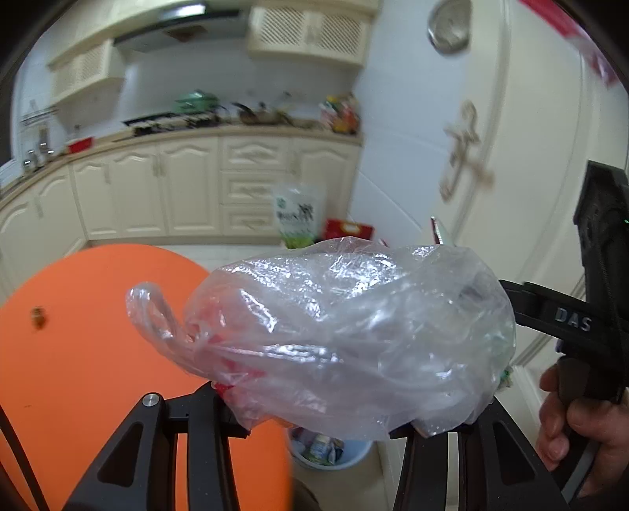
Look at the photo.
Prompt: Do you think the green-and-white sack at (299, 220) or the white door at (511, 157) is closer to the camera?
Response: white door

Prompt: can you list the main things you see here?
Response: there's a clear plastic bag, a black gripper, a hand, a round table, kitchen cabinets, a stove, a range hood and a bucket on the floor.

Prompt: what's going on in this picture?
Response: a black gripper is holding up a crumpled clear plastic bag in a kitchen, with a person's hand visible at the right.

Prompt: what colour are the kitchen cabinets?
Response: they're a creamy white.

